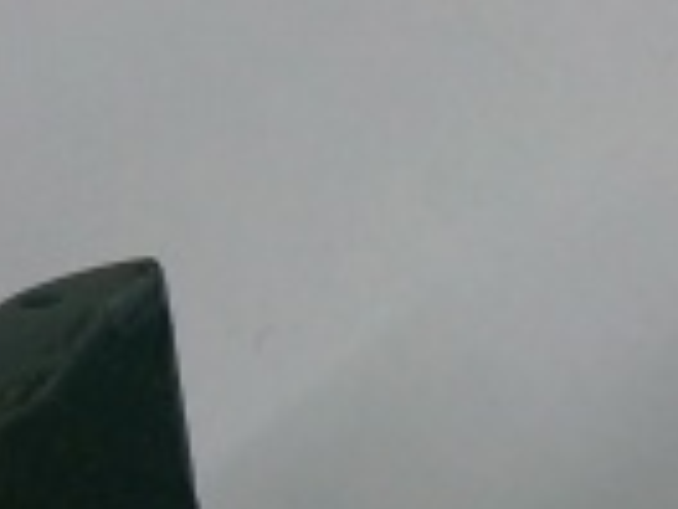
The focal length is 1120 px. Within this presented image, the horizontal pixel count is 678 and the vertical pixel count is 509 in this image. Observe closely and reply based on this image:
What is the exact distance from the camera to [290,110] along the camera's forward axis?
18.1cm

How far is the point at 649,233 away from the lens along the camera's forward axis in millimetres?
144

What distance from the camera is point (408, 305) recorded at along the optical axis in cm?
15.0

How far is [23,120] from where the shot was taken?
0.656ft

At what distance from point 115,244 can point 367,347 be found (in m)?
0.047

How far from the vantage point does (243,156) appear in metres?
0.178

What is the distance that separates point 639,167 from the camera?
0.497 feet

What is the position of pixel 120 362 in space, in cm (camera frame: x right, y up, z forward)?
(-1.6, -0.8, 8.9)

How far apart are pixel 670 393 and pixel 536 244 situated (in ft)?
0.099

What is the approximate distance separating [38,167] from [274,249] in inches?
1.90

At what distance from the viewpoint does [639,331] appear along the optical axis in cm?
13.5

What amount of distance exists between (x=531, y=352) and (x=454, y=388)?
11mm

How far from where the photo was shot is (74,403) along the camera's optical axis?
83 mm

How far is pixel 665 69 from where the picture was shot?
0.530 feet

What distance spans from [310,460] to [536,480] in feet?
0.095

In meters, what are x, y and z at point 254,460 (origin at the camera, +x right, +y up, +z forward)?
(-0.010, -0.026, 0.142)

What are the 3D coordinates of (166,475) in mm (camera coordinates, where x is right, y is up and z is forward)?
(-14, -18, 94)

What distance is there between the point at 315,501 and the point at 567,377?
34mm
